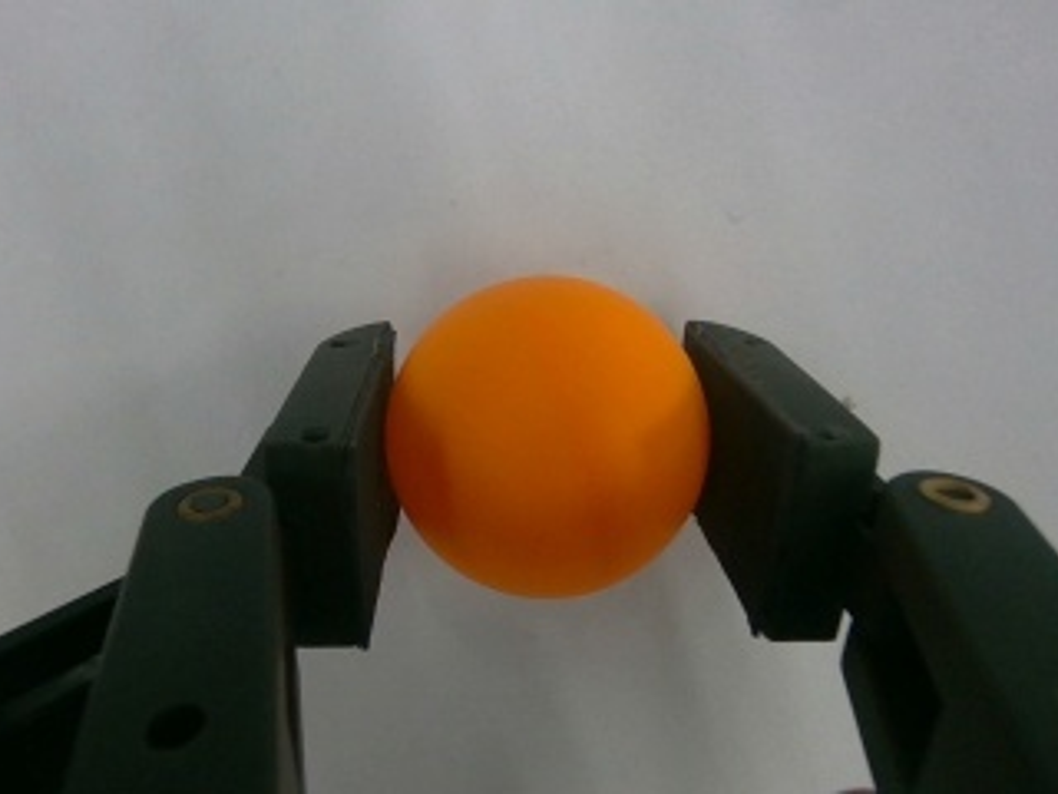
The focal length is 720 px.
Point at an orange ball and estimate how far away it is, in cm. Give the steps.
Pixel: (543, 408)
Endpoints: (388, 436), (705, 436)
Size in the image = 705 − 388 = 317 px
True size ≈ 4.0 cm
Depth = focal length × true size / size in the image = 720 × 4.0 / 317 = 9.1 cm
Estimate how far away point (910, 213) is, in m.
0.110
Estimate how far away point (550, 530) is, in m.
0.085
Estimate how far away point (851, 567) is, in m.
0.077
